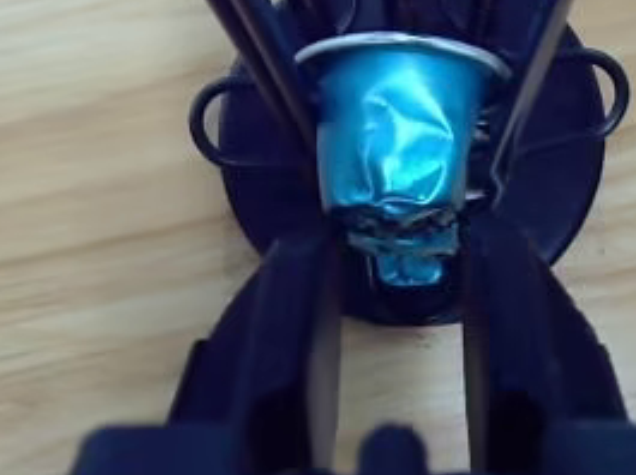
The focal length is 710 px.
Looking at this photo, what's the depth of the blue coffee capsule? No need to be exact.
~11 centimeters

